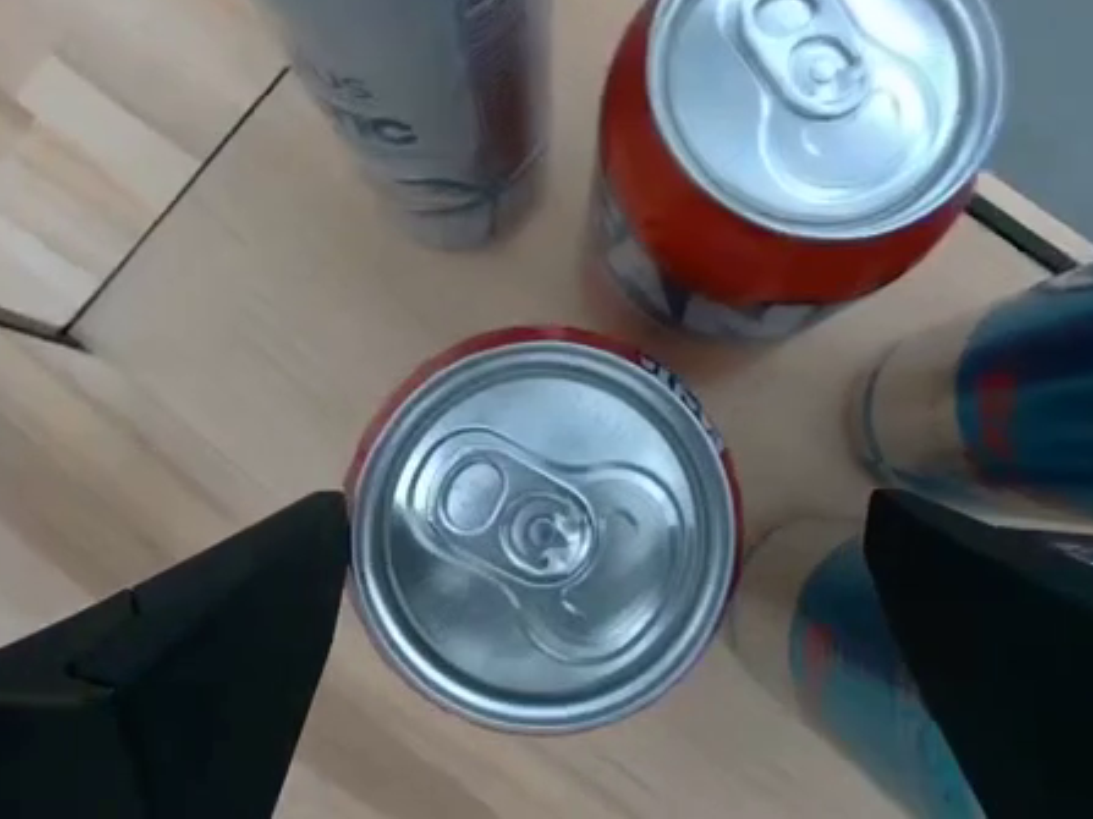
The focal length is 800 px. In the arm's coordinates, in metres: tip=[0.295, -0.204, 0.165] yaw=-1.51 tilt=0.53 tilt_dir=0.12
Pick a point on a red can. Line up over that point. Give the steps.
Red can: at (544, 487)
Where the gripper would land: (617, 517)
Offset right in the picture: about -0.011 m
Offset up in the picture: about 0.005 m
Picture right, in the arm's axes = (cos(yaw), sin(yaw)) = (cos(-1.51), sin(-1.51)) = (0.061, -0.998)
Picture up, in the arm's axes = (-sin(yaw), cos(yaw)) = (0.998, 0.061)
Move = offset right * picture right + offset up * picture up = -0.011 * (0.061, -0.998) + 0.005 * (0.998, 0.061) = (0.004, 0.011) m
Target = tip + move = (0.295, -0.204) + (0.004, 0.011) = (0.299, -0.193) m
Distance to move = sqrt(0.004^2 + 0.011^2) = 0.012 m
Lined up before moving (within 0.02 m)? 0.012 < 0.02, so yes
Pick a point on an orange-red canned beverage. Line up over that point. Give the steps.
Orange-red canned beverage: at (805, 89)
Where the gripper would land: (617, 517)
Offset right in the picture: about 0.029 m
Offset up in the picture: about 0.065 m
Picture right, in the arm's axes = (cos(yaw), sin(yaw)) = (cos(-1.51), sin(-1.51)) = (0.061, -0.998)
Picture up, in the arm's axes = (-sin(yaw), cos(yaw)) = (0.998, 0.061)
Move = offset right * picture right + offset up * picture up = 0.029 * (0.061, -0.998) + 0.065 * (0.998, 0.061) = (0.067, -0.025) m
Target = tip + move = (0.295, -0.204) + (0.067, -0.025) = (0.362, -0.229) m
Distance to move = sqrt(0.067^2 + (-0.025)^2) = 0.072 m
Lined up before moving (within 0.02 m)? 0.072 >= 0.02, so no
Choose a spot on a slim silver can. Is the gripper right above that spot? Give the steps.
Slim silver can: at (409, 15)
Where the gripper would land: (617, 517)
Offset right in the picture: about -0.031 m
Offset up in the picture: about 0.075 m
Picture right, in the arm's axes = (cos(yaw), sin(yaw)) = (cos(-1.51), sin(-1.51)) = (0.061, -0.998)
Picture up, in the arm's axes = (-sin(yaw), cos(yaw)) = (0.998, 0.061)
Move = offset right * picture right + offset up * picture up = -0.031 * (0.061, -0.998) + 0.075 * (0.998, 0.061) = (0.073, 0.036) m
Target = tip + move = (0.295, -0.204) + (0.073, 0.036) = (0.368, -0.168) m
Distance to move = sqrt(0.073^2 + 0.036^2) = 0.081 m
Lined up (within 0.02 m)? 0.081 >= 0.02, so no
